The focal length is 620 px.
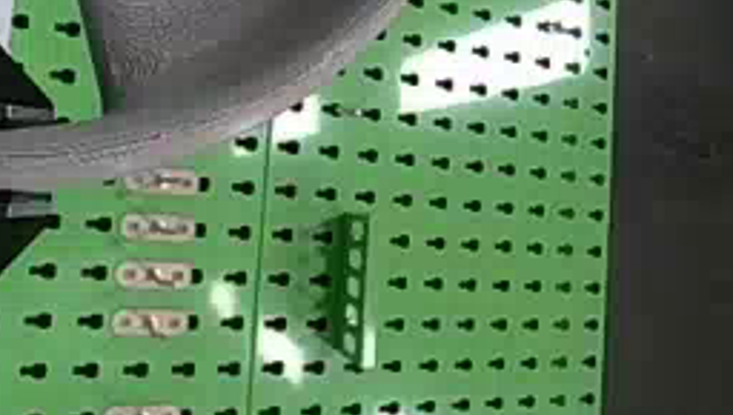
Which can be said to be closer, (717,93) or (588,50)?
(588,50)

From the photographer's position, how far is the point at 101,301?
2.039 ft

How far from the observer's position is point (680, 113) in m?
1.05

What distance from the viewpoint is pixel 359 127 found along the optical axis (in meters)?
0.74

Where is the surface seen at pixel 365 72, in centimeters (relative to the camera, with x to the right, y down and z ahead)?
(-0.4, -16.5, 75.3)

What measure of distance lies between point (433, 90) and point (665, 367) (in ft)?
2.02

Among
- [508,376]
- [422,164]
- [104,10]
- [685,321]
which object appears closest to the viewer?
[104,10]

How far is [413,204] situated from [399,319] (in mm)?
141

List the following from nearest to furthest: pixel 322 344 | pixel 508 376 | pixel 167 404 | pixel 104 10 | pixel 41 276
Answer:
pixel 104 10
pixel 41 276
pixel 167 404
pixel 322 344
pixel 508 376

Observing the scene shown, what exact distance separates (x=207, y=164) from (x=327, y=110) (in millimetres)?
164

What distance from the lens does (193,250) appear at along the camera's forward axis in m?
0.66

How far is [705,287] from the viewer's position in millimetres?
1083

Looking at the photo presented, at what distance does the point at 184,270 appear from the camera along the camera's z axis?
65.4 centimetres

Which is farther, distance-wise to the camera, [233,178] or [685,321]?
[685,321]

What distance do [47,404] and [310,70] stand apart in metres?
0.60

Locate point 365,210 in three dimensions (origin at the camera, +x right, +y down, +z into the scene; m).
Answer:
(-0.004, 0.002, 0.745)

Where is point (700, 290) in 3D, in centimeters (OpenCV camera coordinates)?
(53.8, 13.2, 107.8)

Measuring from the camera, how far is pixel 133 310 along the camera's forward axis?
634mm

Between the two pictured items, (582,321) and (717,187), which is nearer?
(582,321)

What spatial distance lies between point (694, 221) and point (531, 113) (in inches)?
16.31

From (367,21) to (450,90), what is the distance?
2.190ft

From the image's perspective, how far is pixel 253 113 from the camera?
0.14 m

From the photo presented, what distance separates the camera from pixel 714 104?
108.0cm
